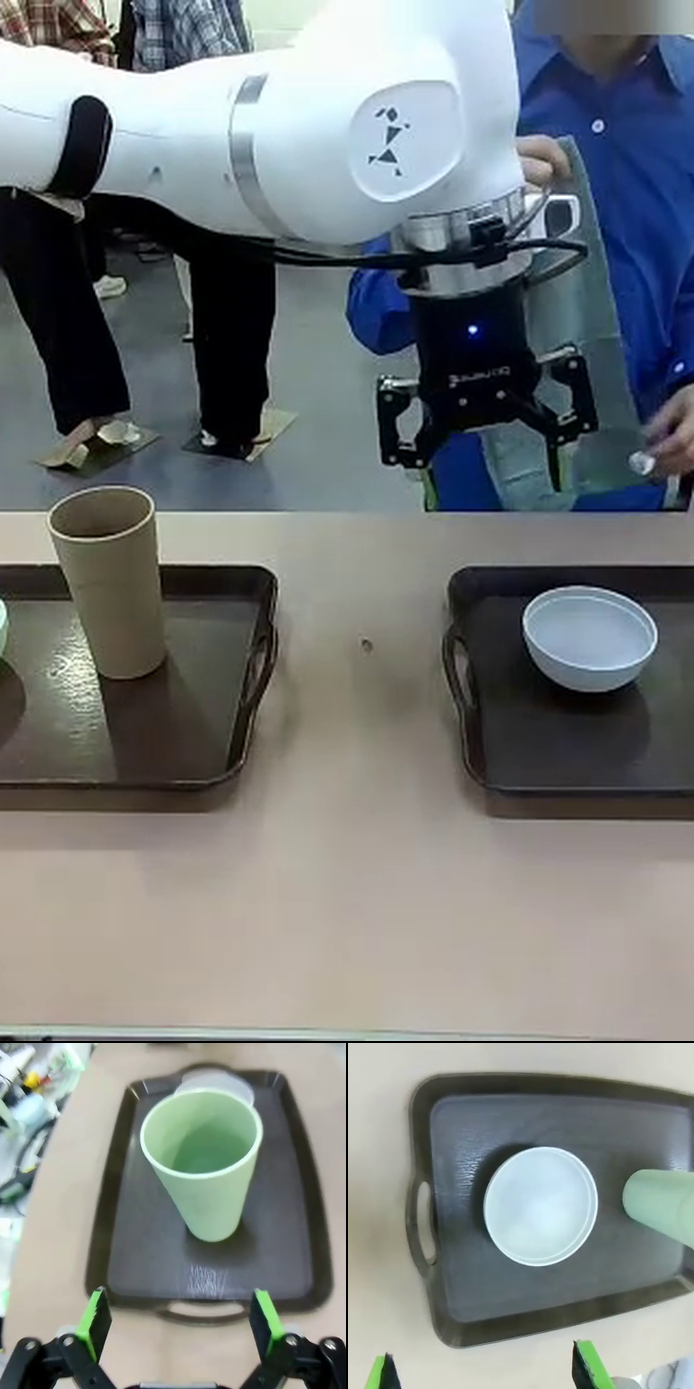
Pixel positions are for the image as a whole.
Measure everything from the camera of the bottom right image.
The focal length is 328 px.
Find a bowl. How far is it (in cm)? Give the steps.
Pixel: (541, 1206)
Edge pixels: (540, 1147), (540, 1266)
Size in the image = 1266 − 1147 = 119 px
True size ≈ 11.6 cm
Distance from the camera = focal length × true size ÷ size in the image = 328 × 11.6 ÷ 119 = 32.0 cm
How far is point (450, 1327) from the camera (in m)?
0.360
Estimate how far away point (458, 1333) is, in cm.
36.3
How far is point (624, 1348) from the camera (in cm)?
47.4
